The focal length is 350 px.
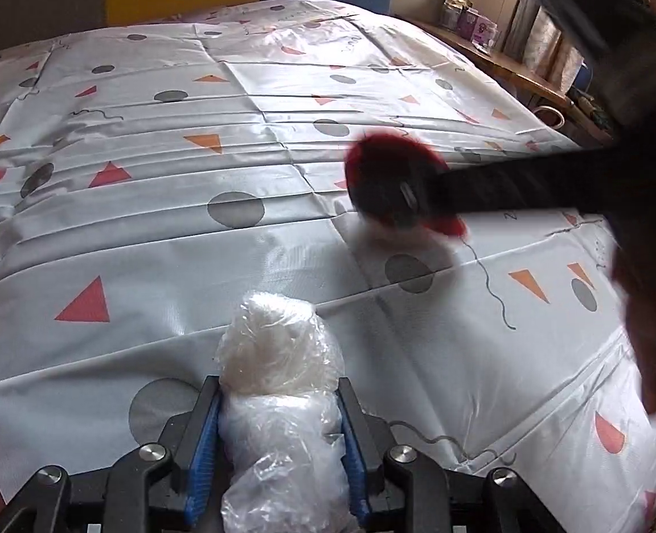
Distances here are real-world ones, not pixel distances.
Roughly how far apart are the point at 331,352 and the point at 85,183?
17.6 centimetres

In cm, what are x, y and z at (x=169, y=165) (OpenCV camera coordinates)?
(-9.6, -6.5, 19.6)

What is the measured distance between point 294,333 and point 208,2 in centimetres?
89.6

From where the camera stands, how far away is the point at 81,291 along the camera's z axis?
0.126 metres

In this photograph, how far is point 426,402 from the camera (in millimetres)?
135

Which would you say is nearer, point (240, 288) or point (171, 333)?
point (171, 333)

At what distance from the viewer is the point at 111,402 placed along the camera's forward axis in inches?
3.95

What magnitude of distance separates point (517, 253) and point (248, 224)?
0.613 feet

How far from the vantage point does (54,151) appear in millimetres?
187

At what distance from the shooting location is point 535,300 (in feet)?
0.657

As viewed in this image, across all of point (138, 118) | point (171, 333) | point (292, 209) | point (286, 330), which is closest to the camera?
point (286, 330)

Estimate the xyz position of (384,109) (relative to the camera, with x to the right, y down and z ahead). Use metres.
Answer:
(0.062, -0.162, 0.334)

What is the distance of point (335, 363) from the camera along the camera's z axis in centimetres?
10.9

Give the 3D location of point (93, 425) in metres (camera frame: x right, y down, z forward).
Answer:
(-0.081, 0.055, 0.093)

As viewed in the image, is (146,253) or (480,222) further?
(480,222)

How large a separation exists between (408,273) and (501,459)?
0.344 feet

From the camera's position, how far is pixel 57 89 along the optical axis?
0.855 ft

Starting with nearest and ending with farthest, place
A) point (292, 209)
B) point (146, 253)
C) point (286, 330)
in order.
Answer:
point (286, 330) < point (146, 253) < point (292, 209)

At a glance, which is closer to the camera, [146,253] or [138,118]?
[146,253]

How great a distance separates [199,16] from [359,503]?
85.3 centimetres

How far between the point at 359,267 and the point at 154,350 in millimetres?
105

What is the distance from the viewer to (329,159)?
24.0cm

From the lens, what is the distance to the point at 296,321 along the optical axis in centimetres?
10.4
